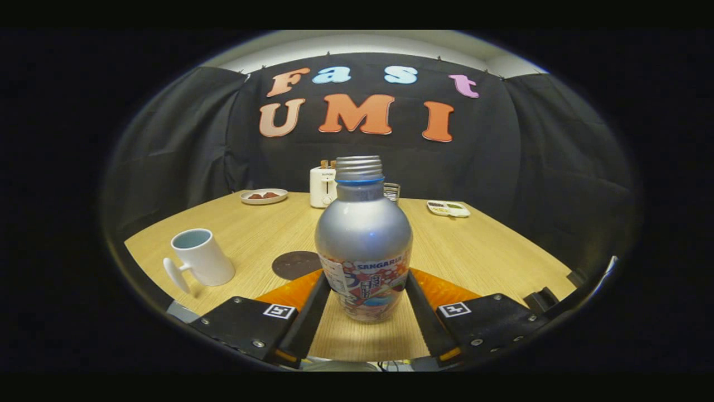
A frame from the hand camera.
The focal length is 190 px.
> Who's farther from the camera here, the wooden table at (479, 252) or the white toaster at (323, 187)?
the white toaster
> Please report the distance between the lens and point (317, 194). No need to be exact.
22 in
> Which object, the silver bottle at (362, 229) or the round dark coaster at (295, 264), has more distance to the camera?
the round dark coaster
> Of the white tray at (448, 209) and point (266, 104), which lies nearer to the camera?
the white tray at (448, 209)
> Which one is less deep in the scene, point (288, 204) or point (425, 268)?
point (425, 268)
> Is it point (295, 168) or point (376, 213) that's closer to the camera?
point (376, 213)
